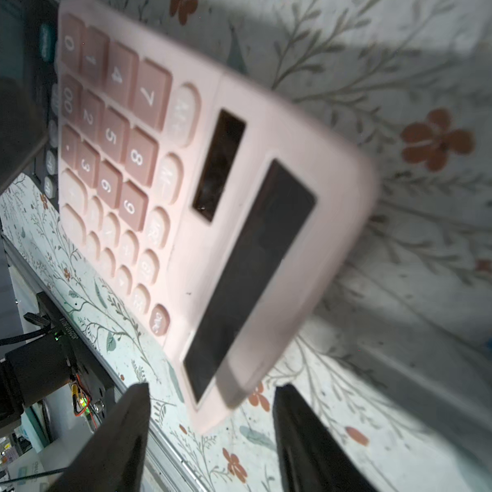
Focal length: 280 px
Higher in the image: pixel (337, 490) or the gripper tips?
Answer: the gripper tips
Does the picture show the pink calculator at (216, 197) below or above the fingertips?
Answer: above
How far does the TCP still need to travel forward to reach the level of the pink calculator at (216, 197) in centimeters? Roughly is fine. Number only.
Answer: 2
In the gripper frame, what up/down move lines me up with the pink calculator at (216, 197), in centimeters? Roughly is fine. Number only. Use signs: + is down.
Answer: -6
